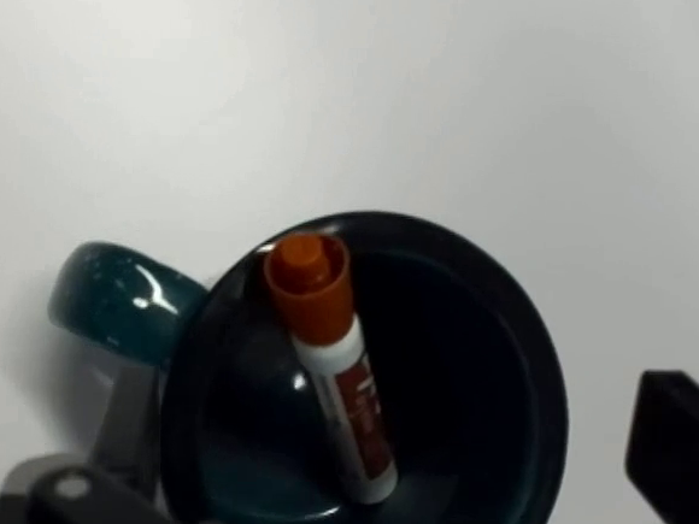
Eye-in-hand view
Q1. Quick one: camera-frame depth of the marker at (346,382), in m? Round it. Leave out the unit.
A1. 0.22

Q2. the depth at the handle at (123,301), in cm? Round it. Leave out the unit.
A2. 22

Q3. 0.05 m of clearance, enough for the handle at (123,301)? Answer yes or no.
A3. Yes.

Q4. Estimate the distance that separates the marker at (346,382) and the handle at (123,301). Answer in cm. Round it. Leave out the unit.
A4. 6

